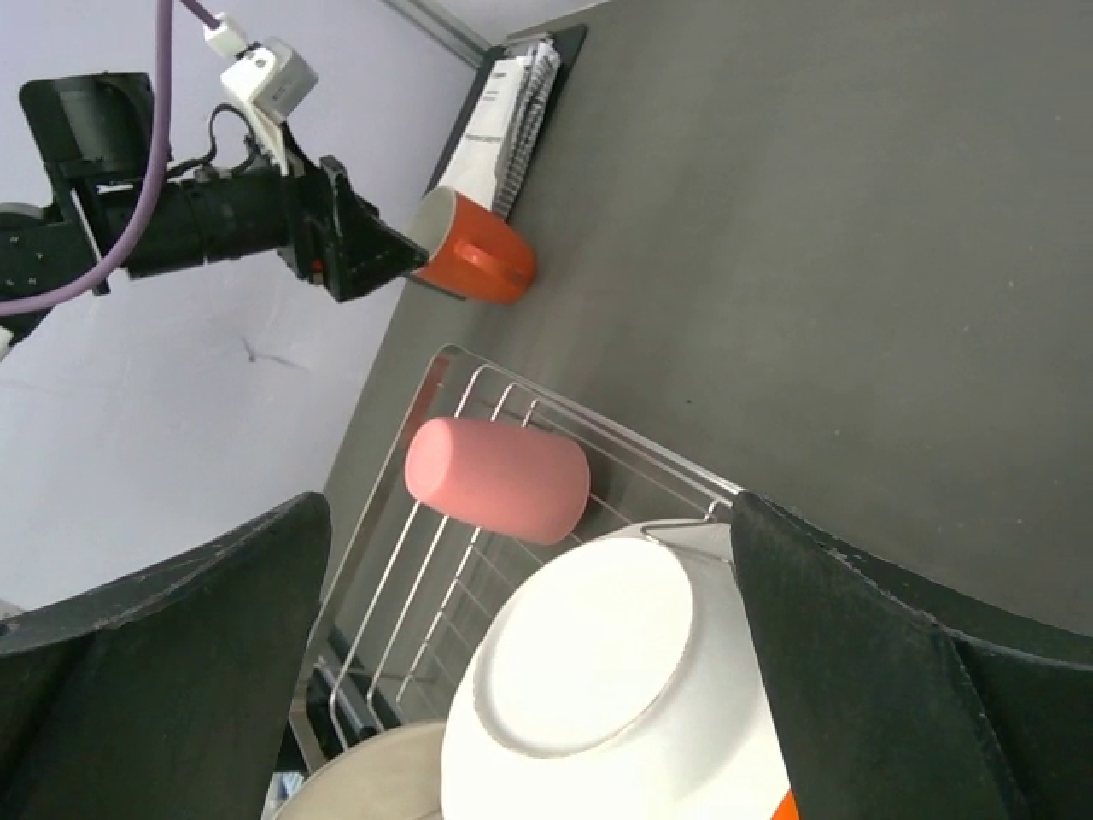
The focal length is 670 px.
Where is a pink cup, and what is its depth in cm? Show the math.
Pixel: (509, 479)
Opposite edges: (407, 454), (586, 499)
Size in pixels = sqrt((586 - 407)**2 + (499 - 454)**2) = 185 px
True size ~ 12.1 cm
Distance = focal length * true size / size in pixels = 670 * 12.1 / 185 = 43.8 cm
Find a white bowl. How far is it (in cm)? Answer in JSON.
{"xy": [612, 699], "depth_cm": 26.8}
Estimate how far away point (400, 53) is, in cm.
82.5
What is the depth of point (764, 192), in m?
0.451
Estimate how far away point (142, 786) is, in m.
0.079
